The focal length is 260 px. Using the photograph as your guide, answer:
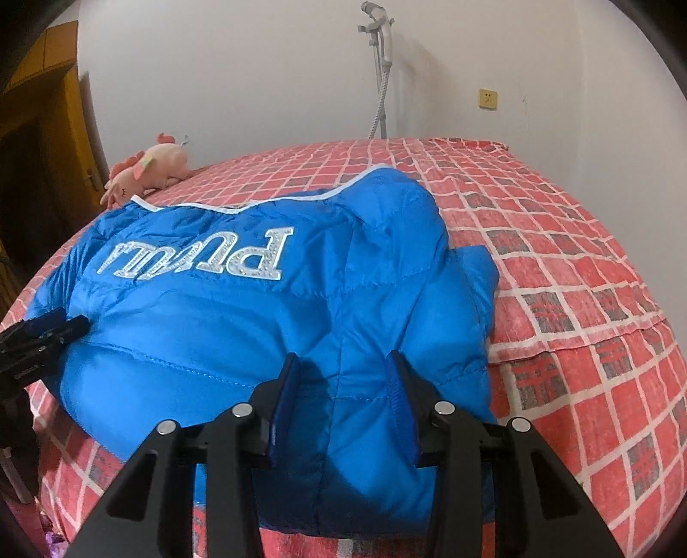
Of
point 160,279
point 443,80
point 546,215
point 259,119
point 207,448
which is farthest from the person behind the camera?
point 259,119

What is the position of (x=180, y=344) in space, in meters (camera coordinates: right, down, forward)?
(-0.088, 0.028, 0.120)

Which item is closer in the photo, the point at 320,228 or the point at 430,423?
the point at 430,423

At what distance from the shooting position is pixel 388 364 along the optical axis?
0.362 ft

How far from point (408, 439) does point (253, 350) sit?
3.32 inches

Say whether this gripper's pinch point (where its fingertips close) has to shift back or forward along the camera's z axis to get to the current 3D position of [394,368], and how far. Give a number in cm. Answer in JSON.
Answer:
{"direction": "back", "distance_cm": 2.7}

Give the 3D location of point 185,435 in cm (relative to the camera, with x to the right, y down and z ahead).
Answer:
(-5.2, 4.6, 6.6)

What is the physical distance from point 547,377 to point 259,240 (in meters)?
0.219

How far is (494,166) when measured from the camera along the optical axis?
1.498 ft

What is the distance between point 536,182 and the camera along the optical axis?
391mm

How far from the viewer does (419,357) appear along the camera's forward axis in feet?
0.366

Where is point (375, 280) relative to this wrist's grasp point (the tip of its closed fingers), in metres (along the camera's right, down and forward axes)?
(0.016, -0.043, 0.019)

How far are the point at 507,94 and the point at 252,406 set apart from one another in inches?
53.18

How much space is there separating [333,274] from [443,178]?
328 mm

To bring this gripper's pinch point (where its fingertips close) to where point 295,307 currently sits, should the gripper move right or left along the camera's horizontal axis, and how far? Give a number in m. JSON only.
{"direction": "left", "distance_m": 0.028}

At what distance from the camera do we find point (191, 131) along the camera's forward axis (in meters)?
1.016

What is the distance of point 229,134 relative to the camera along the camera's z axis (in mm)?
1035

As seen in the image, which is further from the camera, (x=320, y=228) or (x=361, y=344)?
(x=320, y=228)

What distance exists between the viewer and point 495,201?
1.031 feet

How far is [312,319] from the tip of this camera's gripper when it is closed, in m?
0.030

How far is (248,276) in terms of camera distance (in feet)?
0.508

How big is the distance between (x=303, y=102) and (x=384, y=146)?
24.17 inches

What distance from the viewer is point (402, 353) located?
11.8 cm

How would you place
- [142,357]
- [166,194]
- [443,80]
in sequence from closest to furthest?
[142,357] → [166,194] → [443,80]

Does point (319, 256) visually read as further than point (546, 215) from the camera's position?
No

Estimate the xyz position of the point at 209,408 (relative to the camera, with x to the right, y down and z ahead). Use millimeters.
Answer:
(-62, 53, 101)

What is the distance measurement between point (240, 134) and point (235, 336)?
1.274 metres
